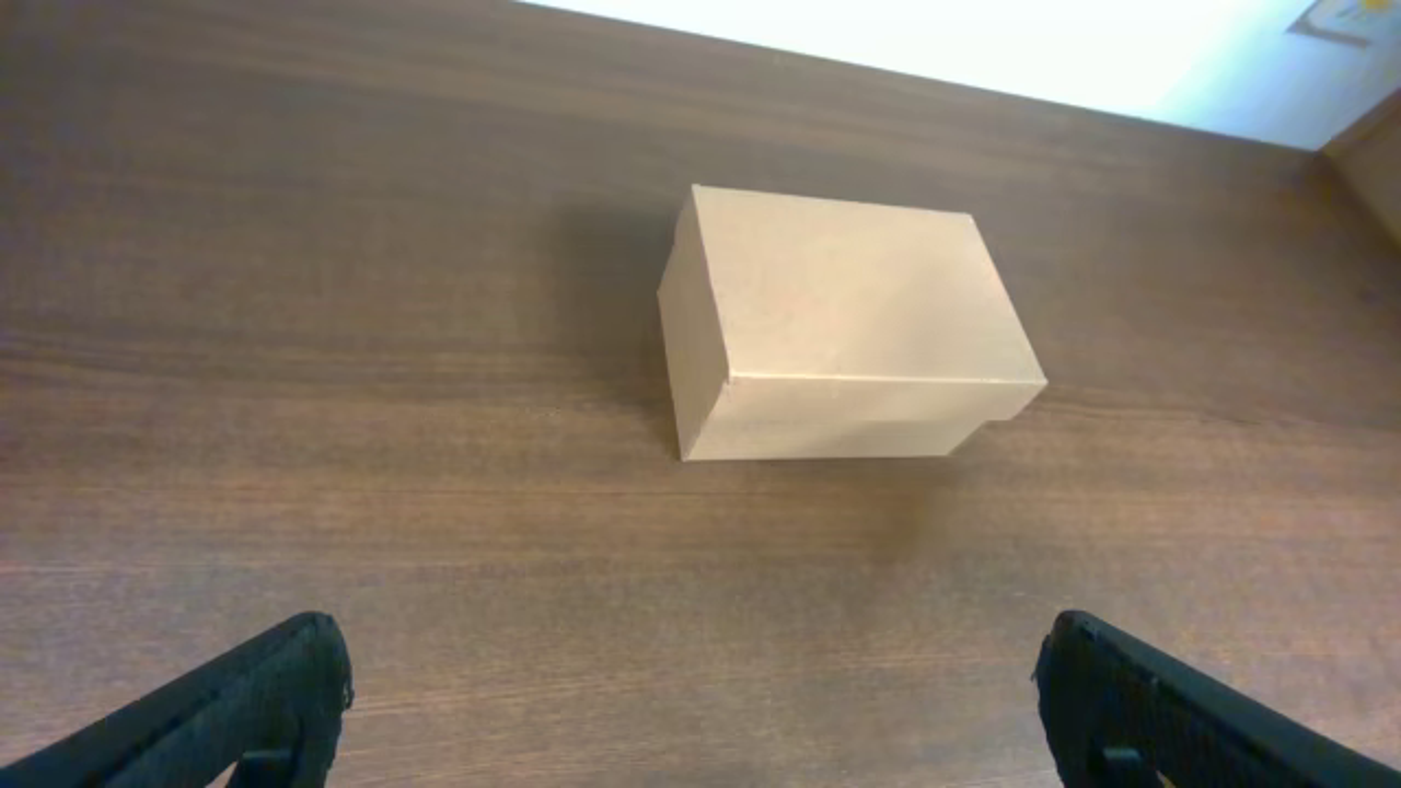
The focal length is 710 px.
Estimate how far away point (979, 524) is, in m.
0.473
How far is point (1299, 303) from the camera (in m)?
0.726
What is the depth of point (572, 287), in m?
0.486
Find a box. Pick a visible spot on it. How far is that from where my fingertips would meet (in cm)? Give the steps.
Where the fingertips would meet: pixel (695, 646), depth ≈ 9.5 cm
Box: pixel (848, 349), depth ≈ 38.2 cm
Ahead = object depth - fingertip depth = 38.2 - 9.5 = 28.7 cm
Right of the fingertips ≈ 7.9 cm
Down from the fingertips ≈ -5.8 cm
Total distance = √(ahead² + right² + down²) = √(28.7² + 7.9² + (-5.8)²) = 30.3 cm
